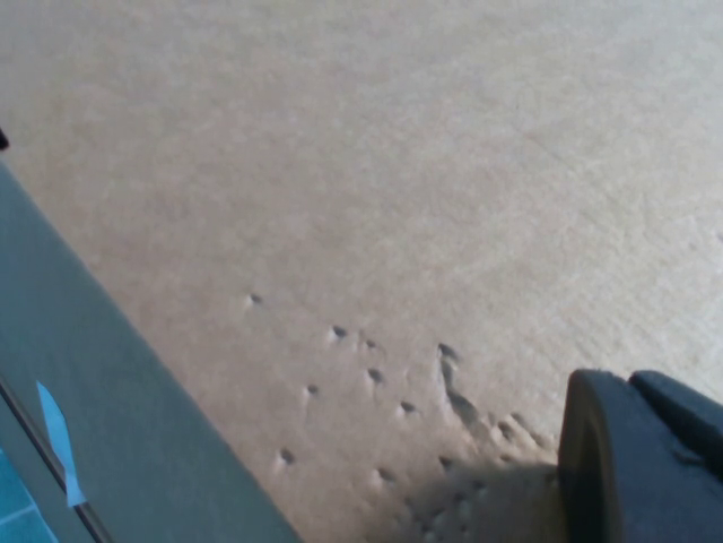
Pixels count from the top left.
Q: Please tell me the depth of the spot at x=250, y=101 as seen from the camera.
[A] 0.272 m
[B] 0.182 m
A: B
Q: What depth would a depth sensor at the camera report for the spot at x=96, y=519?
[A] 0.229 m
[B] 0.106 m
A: A
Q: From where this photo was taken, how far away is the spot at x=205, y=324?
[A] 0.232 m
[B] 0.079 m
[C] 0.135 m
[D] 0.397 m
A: C
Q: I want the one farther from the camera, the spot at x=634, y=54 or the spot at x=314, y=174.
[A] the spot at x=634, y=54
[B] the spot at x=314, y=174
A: A
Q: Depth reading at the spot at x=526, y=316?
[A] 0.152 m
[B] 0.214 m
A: A
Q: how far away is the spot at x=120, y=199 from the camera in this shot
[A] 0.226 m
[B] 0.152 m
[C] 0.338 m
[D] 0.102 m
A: B
